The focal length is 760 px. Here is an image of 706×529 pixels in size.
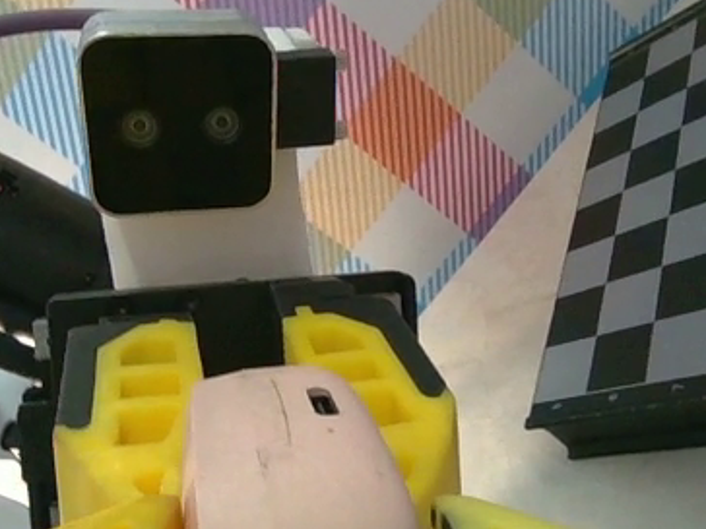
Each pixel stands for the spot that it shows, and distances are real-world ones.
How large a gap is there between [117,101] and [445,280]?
2.205 ft

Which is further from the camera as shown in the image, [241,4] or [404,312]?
[241,4]

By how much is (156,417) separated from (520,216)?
2.011ft

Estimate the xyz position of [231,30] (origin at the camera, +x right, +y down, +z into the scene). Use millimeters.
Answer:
(-25, -49, 157)

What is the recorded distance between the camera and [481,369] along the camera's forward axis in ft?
2.028

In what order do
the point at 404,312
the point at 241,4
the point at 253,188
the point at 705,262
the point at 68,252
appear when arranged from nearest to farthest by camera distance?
the point at 253,188
the point at 404,312
the point at 68,252
the point at 705,262
the point at 241,4

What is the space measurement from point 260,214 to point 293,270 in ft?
0.064

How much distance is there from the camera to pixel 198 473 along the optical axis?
85 millimetres

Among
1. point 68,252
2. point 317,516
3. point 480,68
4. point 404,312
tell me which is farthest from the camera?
point 480,68

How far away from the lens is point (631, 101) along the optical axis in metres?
0.596

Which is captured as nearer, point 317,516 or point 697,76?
point 317,516

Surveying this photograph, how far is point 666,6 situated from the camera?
0.778 m

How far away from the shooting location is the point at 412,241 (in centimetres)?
78.8

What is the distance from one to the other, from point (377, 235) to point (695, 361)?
0.410 meters

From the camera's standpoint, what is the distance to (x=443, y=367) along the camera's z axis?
2.175 ft

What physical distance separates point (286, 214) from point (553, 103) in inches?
25.32

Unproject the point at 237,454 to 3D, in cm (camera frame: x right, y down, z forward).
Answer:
(-1.3, 2.2, 8.8)

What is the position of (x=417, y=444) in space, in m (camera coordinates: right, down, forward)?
(0.010, 0.030, 0.127)

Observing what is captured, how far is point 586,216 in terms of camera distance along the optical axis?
21.84 inches

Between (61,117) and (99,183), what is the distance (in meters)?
0.562

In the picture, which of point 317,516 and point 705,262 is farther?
point 705,262

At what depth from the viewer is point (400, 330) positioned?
0.161 metres

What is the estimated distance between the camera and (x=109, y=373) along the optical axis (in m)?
0.140
